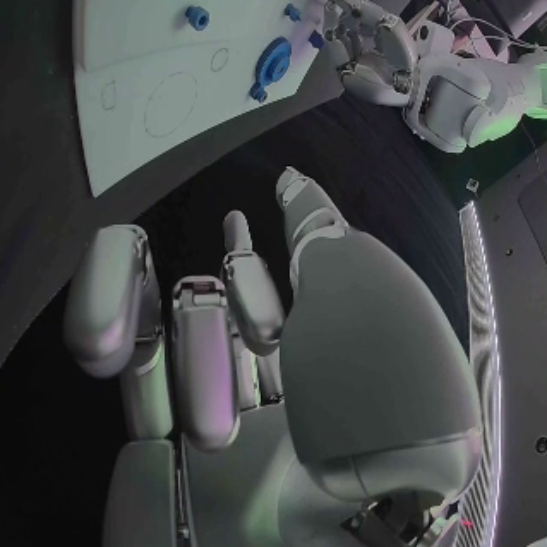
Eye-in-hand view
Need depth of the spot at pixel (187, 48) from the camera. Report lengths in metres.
approximately 0.154 m
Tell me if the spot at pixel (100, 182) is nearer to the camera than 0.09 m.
no
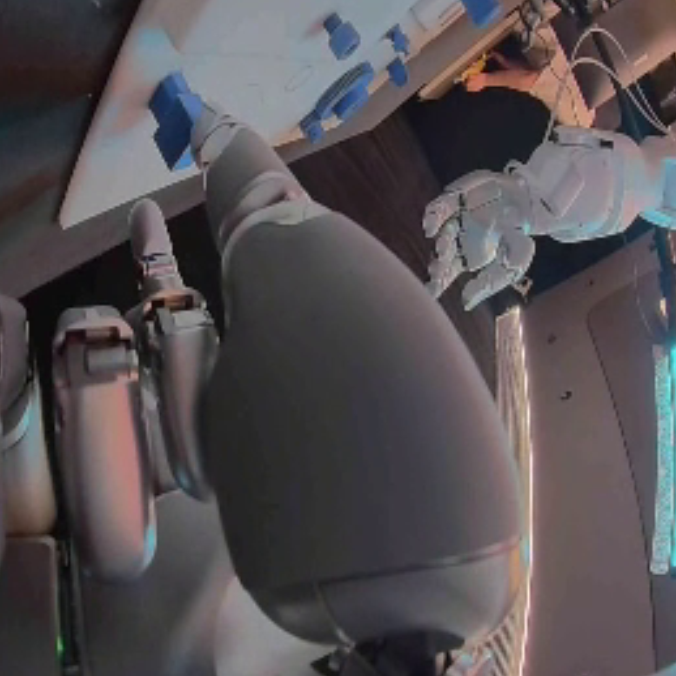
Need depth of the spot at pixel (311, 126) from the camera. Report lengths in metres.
approximately 0.290 m
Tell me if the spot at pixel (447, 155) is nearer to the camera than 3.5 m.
yes
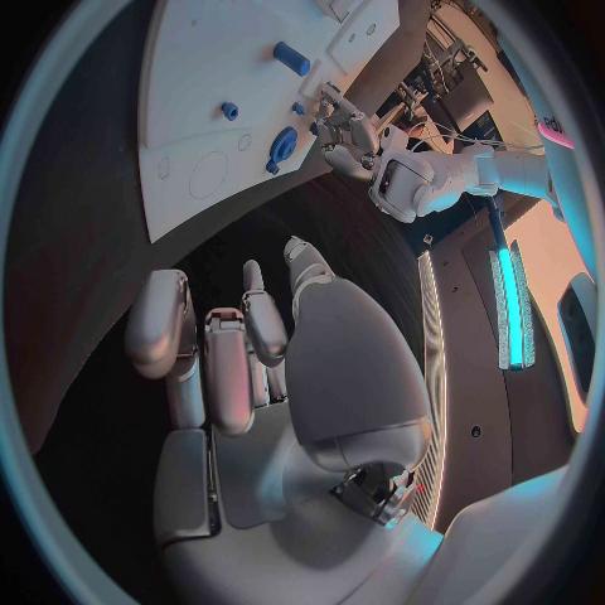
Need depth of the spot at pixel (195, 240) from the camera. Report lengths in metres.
approximately 0.273 m
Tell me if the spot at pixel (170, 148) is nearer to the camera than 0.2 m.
yes
